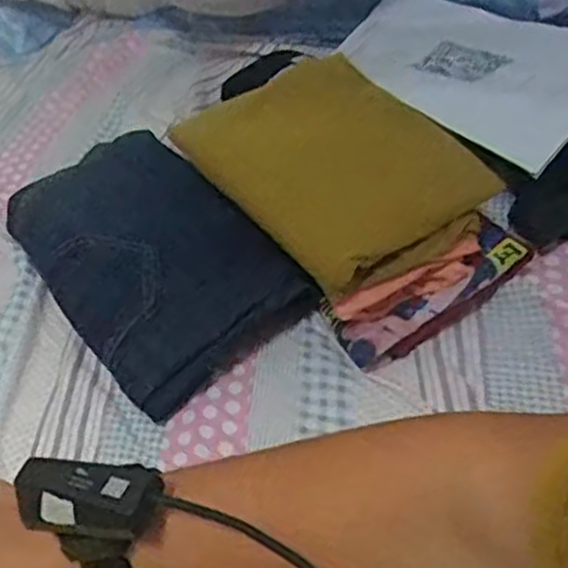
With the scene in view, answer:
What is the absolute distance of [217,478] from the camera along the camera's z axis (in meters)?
0.395

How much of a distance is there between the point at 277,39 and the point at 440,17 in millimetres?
195

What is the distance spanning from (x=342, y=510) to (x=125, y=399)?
0.224 m

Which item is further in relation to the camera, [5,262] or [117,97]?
[117,97]

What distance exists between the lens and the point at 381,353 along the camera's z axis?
51.2 cm

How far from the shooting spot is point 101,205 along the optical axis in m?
0.621

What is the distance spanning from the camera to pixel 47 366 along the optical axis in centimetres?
56.3

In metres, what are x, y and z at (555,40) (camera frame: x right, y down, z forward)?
(0.232, -0.208, 0.636)

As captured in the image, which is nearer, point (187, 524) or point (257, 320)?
point (187, 524)

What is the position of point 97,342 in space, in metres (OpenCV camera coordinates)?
(-0.132, 0.041, 0.538)

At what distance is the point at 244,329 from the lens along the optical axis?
0.521 metres

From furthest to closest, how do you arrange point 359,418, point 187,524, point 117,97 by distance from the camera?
point 117,97, point 359,418, point 187,524

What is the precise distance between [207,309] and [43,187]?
23.4 centimetres

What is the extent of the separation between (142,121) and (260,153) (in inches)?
11.07

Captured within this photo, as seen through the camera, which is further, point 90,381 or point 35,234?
point 35,234

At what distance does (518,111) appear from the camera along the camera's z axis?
0.617 meters

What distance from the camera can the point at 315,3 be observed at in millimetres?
765

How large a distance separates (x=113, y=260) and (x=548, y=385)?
31.9 cm

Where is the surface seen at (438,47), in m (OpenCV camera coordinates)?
(0.140, -0.215, 0.676)

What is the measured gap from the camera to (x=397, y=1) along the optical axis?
28.11 inches

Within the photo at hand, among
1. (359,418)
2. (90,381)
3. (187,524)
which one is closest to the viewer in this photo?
(187,524)

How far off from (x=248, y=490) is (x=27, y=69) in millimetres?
665

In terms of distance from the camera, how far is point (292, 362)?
1.753 feet
